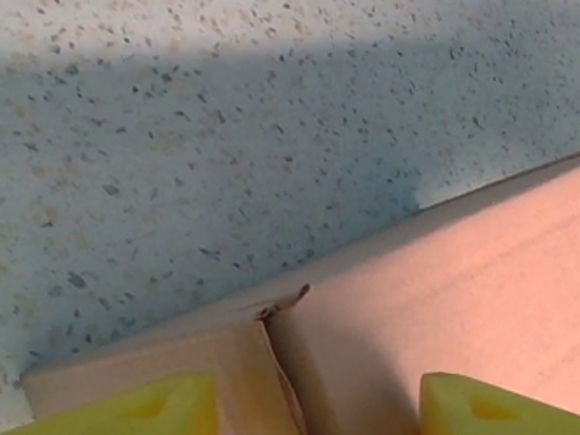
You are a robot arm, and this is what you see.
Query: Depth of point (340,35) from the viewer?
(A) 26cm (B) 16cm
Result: A
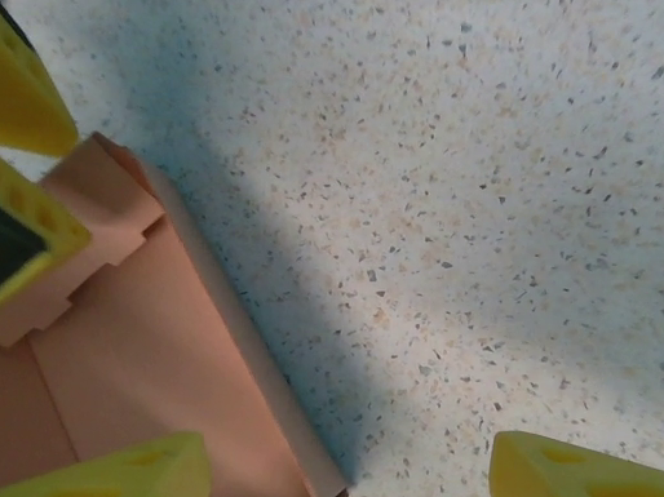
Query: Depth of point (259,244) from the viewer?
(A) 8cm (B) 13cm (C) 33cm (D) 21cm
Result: D
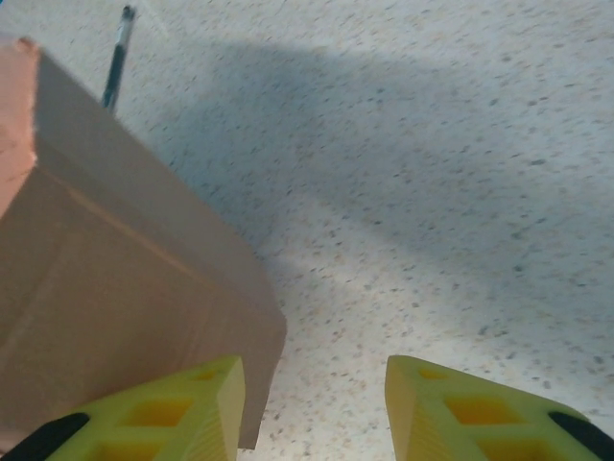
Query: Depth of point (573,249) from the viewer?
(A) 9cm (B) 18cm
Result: B
